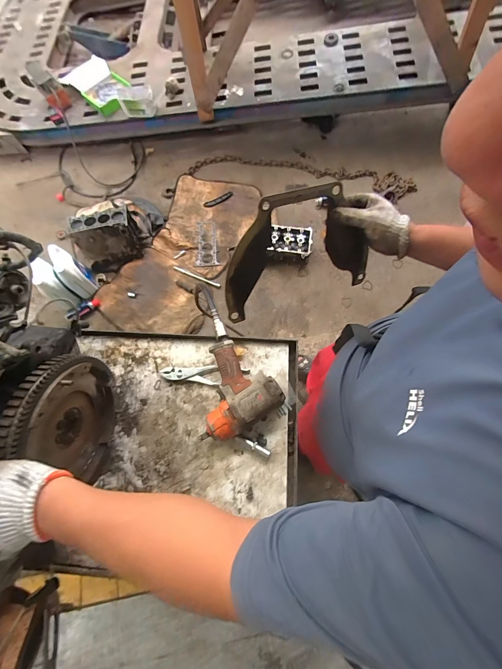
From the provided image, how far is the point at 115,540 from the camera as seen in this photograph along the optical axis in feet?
0.928

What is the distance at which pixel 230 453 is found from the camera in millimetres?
600

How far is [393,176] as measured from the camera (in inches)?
75.83

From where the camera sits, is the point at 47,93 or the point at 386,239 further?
the point at 47,93

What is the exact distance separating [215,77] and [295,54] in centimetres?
61.6

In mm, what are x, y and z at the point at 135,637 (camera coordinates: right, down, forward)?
(-462, 1216, 1180)

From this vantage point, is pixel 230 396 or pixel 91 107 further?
pixel 91 107

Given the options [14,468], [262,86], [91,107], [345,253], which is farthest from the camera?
[91,107]

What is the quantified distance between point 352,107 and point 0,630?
8.176ft

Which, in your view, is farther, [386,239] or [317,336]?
[317,336]

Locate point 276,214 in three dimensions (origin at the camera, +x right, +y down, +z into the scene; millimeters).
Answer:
(157, -750, 1840)

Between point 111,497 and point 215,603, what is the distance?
15.3 cm

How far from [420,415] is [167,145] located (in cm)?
234.1

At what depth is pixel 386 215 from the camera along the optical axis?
1.555 feet

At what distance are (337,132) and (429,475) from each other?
2408 mm

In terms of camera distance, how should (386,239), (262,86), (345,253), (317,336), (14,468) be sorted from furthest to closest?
1. (262,86)
2. (317,336)
3. (345,253)
4. (386,239)
5. (14,468)

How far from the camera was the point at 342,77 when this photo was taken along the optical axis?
1723mm

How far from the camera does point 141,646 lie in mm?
1167

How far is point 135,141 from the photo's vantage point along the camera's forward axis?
203.9 centimetres

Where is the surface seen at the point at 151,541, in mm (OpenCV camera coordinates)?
(-94, 195, 278)

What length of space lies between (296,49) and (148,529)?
255.1cm

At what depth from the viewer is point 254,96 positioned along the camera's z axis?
1771mm

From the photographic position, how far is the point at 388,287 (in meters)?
1.676
